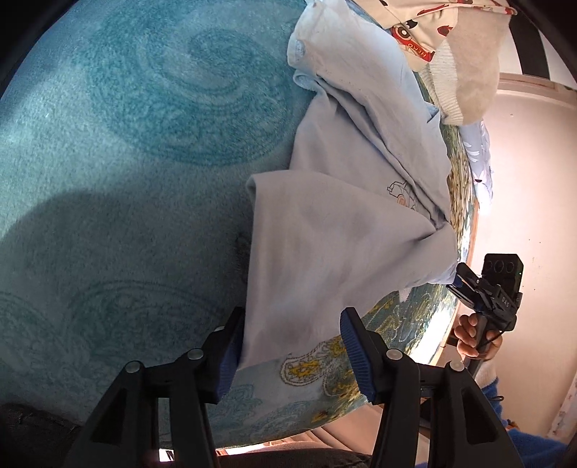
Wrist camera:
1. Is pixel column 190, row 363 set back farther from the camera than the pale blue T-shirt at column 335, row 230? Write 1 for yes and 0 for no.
0
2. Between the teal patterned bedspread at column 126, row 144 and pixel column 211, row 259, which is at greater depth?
pixel column 211, row 259
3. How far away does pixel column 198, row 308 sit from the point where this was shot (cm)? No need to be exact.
10
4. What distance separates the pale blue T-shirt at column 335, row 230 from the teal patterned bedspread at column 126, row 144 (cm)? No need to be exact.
12
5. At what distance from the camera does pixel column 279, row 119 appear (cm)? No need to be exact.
11
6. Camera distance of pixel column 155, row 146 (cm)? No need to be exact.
7
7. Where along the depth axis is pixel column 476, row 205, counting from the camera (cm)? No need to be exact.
72
